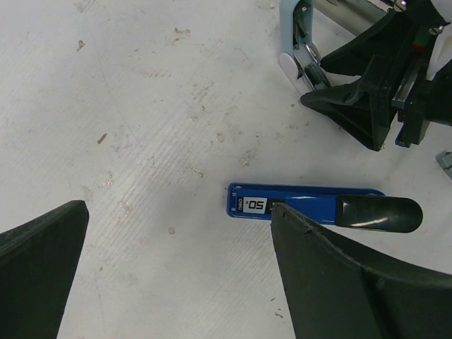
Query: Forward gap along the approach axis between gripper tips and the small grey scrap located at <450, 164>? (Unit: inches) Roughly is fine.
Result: Approximately 5 in.
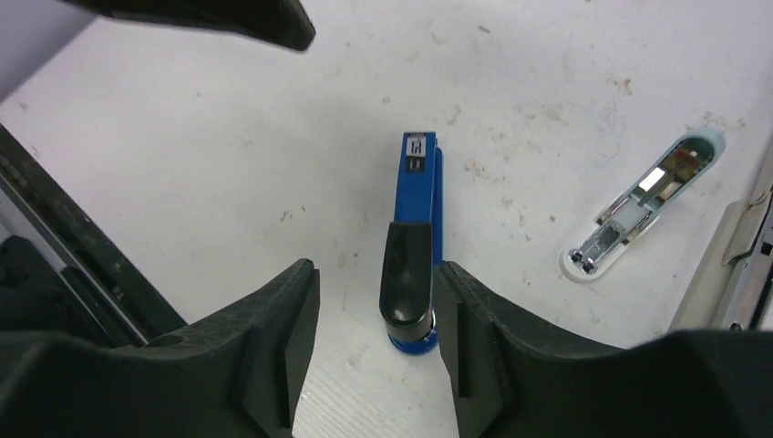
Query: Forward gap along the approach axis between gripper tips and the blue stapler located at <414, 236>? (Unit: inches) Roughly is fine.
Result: Approximately 2 in.
